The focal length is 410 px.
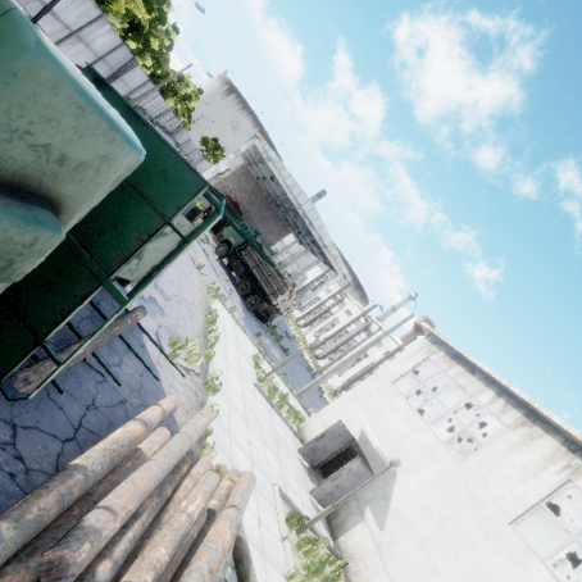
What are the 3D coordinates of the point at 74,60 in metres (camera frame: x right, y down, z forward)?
(-6.57, -7.04, 12.71)

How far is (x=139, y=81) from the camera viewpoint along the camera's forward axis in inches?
717

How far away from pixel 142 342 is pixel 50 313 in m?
5.44

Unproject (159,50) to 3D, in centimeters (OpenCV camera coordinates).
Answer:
(-1651, -3046, 5221)

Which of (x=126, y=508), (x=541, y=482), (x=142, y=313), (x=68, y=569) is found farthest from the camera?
(x=541, y=482)

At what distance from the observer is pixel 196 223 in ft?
109

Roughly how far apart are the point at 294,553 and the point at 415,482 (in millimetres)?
5333

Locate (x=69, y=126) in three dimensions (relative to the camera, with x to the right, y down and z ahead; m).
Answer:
(-1.75, -1.31, 3.32)

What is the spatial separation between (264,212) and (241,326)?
108ft

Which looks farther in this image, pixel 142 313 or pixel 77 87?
pixel 142 313

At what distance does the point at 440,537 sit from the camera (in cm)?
1182

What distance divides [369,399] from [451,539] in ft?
24.1

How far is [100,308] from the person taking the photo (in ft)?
30.4

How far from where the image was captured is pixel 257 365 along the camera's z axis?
1957 centimetres

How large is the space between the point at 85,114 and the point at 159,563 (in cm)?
444

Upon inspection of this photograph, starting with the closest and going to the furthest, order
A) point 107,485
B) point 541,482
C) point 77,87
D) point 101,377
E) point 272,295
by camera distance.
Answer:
point 77,87
point 107,485
point 101,377
point 541,482
point 272,295

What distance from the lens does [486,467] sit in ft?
41.7

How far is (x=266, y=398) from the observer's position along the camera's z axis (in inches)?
707

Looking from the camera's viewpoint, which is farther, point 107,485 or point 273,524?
point 273,524

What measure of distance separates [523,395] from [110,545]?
13419 millimetres

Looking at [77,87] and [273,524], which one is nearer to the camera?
[77,87]

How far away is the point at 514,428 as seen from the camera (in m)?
13.2

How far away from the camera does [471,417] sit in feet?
69.9
